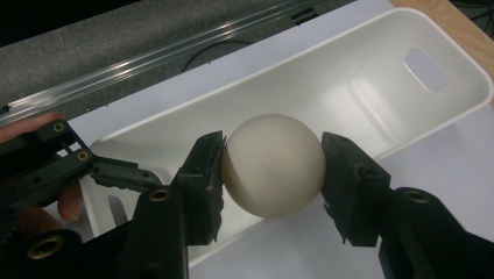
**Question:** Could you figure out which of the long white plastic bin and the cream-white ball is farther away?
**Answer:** The long white plastic bin.

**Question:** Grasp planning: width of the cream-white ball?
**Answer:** 1.5 in.

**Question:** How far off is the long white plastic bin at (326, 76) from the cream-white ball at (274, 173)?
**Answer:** 7.5 in.

